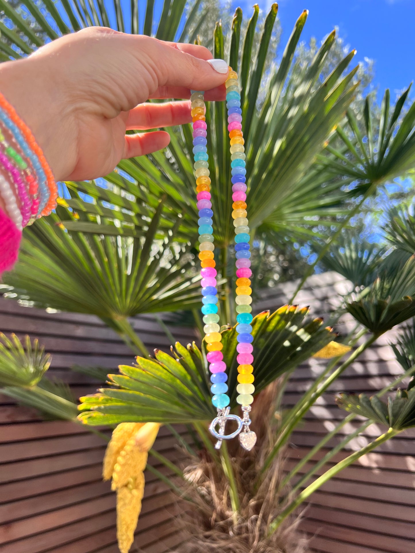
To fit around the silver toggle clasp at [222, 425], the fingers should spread 1.6 cm.
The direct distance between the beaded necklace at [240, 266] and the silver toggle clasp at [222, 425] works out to 9.3 cm.
